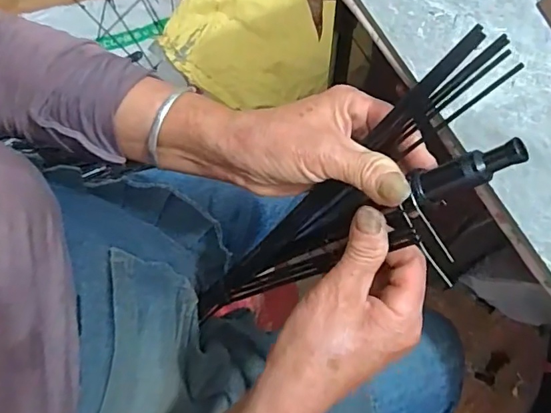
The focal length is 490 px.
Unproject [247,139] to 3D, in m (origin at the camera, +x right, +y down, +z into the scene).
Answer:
(-0.016, -0.041, 0.297)

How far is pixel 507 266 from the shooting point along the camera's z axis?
106.2 centimetres

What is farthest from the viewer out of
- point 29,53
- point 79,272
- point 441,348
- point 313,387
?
point 441,348

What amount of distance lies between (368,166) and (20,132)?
10.01 inches

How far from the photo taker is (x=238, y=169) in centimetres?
31.0

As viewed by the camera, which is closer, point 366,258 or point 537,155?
point 366,258

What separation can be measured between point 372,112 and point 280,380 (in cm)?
15.9

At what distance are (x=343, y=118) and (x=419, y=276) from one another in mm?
104

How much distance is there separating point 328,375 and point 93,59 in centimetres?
25.7

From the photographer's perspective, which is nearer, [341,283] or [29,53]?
[341,283]

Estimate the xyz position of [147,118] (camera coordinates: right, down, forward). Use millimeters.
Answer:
(-83, -59, 331)

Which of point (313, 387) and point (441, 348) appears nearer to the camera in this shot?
point (313, 387)

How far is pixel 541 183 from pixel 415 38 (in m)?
0.166

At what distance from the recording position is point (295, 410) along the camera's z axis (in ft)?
0.892

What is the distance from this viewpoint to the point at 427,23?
0.419m

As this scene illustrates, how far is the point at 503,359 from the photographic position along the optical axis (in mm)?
1055

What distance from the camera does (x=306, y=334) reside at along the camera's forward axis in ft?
0.903

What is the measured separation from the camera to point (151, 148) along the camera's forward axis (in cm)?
34.1

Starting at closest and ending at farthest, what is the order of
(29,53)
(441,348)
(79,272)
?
(29,53) → (79,272) → (441,348)

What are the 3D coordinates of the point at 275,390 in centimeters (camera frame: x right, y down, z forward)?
(0.2, 9.5, 27.6)

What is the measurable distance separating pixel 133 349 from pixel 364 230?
0.684 ft

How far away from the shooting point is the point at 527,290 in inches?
33.85

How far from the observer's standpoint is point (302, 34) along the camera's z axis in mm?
958
